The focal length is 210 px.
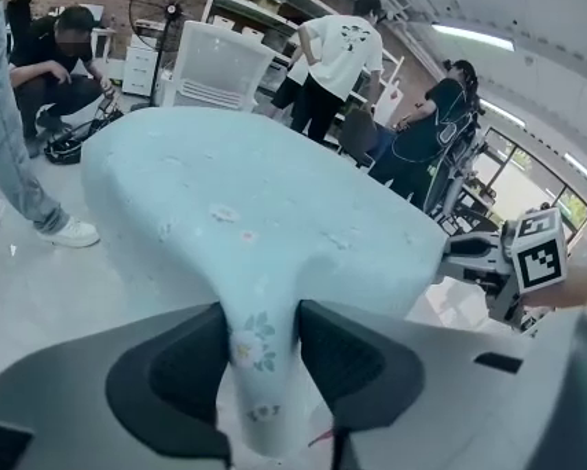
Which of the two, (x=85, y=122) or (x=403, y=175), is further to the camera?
(x=403, y=175)

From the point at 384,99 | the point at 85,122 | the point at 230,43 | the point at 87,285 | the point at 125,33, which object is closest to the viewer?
the point at 87,285

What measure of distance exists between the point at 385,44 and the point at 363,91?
1118 mm

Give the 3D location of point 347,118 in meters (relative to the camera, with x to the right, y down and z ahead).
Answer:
(0.551, -1.109, 1.825)

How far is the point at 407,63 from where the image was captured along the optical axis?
3.178 m

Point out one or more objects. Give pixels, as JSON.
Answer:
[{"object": "cloth", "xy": [260, 363]}]

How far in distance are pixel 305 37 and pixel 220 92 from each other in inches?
33.81

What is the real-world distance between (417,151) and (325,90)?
2.738 ft

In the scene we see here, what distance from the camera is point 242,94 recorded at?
3.116 ft

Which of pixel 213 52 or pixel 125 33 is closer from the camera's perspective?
pixel 213 52

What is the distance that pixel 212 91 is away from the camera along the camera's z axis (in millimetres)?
871

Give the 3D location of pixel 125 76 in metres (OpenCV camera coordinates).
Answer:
(-1.917, -1.819, 1.504)

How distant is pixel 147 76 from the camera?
161.3 cm

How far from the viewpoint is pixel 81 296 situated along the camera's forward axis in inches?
19.82

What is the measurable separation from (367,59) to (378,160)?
0.776 meters

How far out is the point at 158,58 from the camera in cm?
132.0

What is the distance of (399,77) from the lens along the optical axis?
3311 millimetres

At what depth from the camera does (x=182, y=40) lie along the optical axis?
0.585 meters
